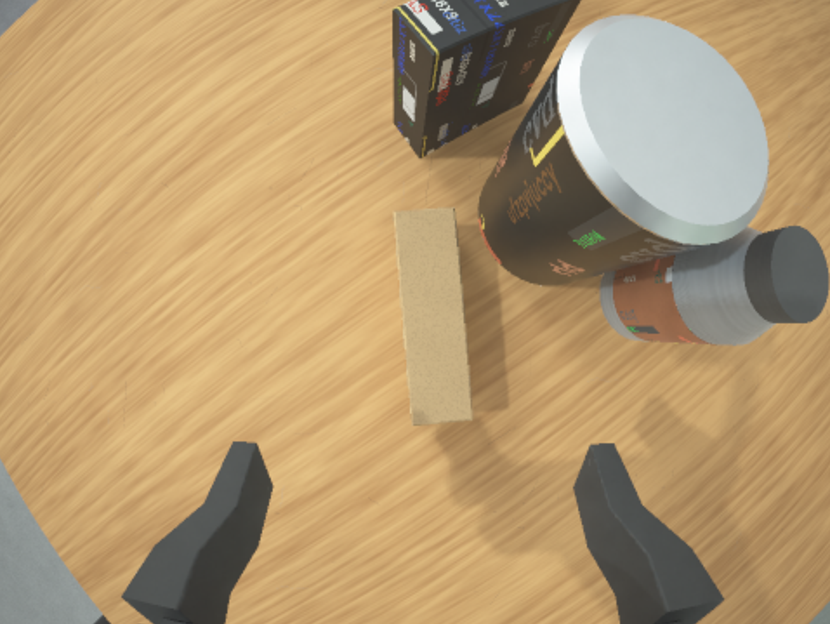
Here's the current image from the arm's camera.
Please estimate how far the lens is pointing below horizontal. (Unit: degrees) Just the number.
87
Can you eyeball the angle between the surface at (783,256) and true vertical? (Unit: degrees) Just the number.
90
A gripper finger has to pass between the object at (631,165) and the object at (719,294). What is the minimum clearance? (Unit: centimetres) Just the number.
0.7
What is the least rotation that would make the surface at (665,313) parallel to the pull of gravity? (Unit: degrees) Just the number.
0
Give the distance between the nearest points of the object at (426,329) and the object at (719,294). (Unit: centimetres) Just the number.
7.2
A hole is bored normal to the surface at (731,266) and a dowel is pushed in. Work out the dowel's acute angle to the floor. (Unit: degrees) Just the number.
24
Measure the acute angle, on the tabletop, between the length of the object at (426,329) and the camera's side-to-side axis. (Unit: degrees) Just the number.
85
